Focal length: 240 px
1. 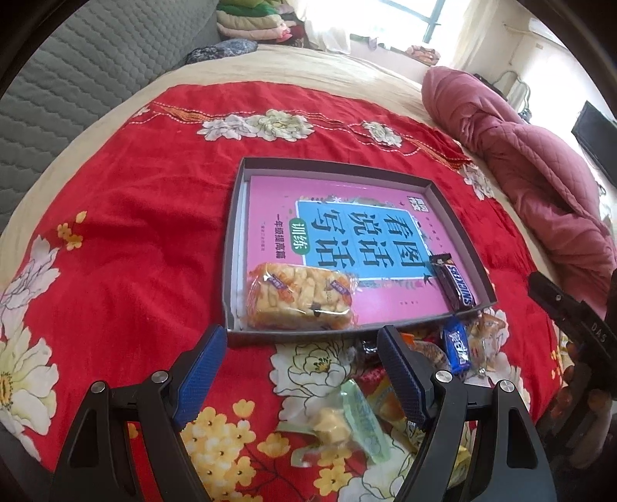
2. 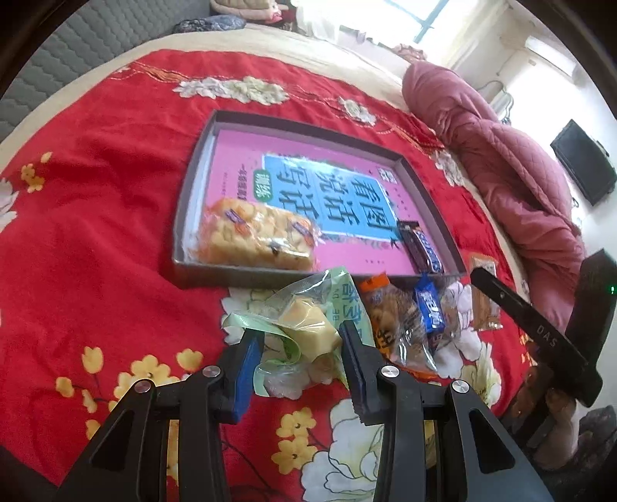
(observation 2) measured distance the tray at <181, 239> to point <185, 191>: 4.4 cm
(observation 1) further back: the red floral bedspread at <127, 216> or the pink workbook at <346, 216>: the pink workbook
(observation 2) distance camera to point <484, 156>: 55.3 cm
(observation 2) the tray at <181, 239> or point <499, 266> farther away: point <499, 266>
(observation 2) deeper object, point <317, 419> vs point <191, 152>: point <191, 152>
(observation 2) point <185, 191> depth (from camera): 16.8 cm
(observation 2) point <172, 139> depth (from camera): 21.7 cm
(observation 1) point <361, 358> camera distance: 18.7 cm
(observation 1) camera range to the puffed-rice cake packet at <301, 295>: 18.6 cm
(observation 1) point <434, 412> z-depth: 6.0 cm
